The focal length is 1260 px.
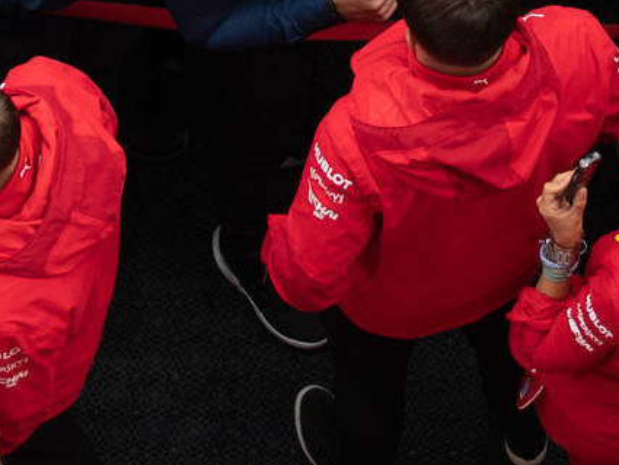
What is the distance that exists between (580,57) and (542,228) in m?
0.40

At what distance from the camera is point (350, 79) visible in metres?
4.45

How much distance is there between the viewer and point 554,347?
8.78 ft

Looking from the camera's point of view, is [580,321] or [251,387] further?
[251,387]

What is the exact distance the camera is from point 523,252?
2.92 m

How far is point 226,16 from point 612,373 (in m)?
1.40

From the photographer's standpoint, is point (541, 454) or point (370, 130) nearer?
point (370, 130)

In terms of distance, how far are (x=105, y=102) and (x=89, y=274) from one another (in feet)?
1.84

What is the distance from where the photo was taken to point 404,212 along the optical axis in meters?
2.62

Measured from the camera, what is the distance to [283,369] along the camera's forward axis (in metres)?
3.97

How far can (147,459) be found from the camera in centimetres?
380

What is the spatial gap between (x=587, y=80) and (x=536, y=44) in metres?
0.23

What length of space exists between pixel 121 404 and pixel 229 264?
0.56m

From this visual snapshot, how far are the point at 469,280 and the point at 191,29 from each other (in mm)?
1060

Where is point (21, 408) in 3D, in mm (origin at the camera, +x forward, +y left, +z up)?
(2823, 637, -388)

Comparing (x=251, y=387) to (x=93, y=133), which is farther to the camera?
(x=251, y=387)

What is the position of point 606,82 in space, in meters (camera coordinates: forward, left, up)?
(2.79, -0.66, 0.33)

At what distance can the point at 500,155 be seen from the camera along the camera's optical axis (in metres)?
2.52

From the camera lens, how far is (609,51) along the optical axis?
2779 mm

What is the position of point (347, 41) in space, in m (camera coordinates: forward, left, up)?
(4.57, -0.14, 0.69)

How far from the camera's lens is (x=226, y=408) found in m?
3.89
